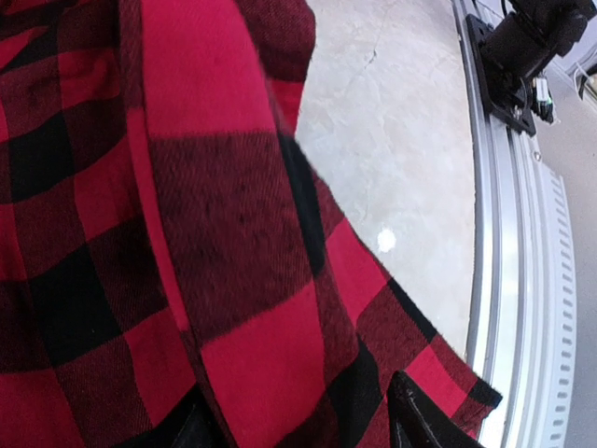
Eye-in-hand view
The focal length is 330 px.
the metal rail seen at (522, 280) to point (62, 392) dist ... 27.5 cm
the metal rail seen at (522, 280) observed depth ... 19.5 cm
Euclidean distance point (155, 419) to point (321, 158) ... 15.3 cm
